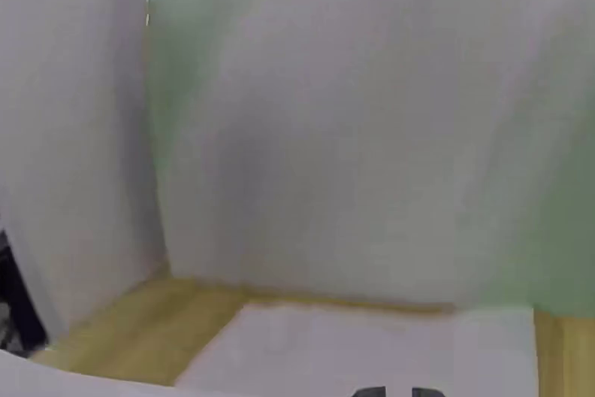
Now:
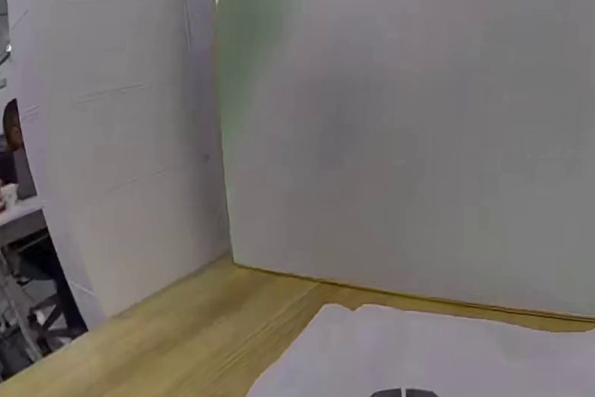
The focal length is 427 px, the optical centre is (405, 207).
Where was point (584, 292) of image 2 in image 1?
[447, 287]
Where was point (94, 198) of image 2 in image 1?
[52, 227]
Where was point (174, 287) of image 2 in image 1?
[122, 300]
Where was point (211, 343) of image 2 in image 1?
[155, 342]
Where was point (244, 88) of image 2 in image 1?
[172, 129]
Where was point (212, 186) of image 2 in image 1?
[149, 211]
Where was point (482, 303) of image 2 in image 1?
[368, 300]
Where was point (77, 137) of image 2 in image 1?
[36, 177]
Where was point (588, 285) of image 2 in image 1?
[450, 282]
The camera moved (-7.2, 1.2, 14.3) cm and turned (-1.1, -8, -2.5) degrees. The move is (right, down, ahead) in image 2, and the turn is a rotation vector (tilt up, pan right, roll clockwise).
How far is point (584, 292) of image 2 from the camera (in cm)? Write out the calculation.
Same point in image 1: (447, 287)
Lens distortion: too large to triangulate
Depth by eye ≈ 49.5 cm
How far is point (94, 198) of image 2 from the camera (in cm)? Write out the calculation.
Same point in image 1: (52, 227)
Lens distortion: too large to triangulate
Depth by eye ≈ 54.3 cm
